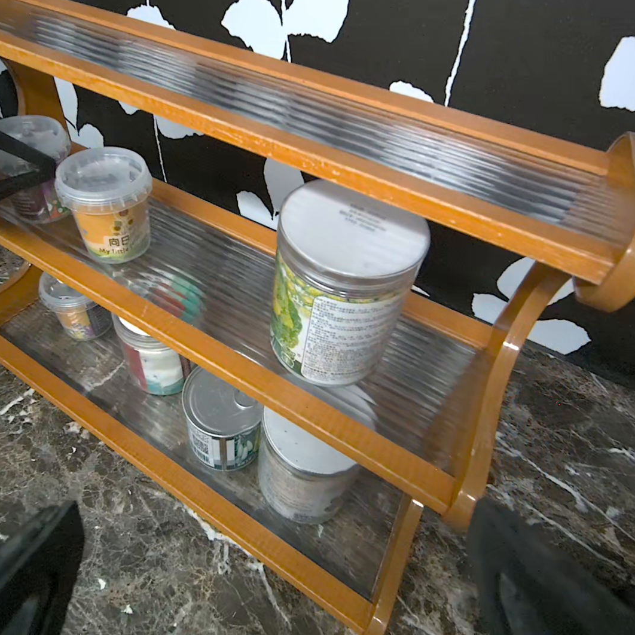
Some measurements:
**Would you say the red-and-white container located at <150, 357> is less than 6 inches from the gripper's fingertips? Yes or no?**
No.

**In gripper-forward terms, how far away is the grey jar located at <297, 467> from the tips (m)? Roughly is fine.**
0.13

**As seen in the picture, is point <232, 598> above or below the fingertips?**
Below.

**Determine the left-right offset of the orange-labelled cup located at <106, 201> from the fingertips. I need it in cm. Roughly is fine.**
12 left

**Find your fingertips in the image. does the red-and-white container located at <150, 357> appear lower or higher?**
Higher.

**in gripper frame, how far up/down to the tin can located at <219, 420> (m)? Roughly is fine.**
0.15 down

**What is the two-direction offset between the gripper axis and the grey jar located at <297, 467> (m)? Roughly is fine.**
0.02 right and 0.13 down

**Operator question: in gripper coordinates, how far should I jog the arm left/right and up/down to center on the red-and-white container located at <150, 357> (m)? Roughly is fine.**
0.11 left and 0.13 down

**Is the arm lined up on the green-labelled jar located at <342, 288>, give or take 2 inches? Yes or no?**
Yes.

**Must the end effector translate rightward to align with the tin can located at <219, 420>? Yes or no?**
No.

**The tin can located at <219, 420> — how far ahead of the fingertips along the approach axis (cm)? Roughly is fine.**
19

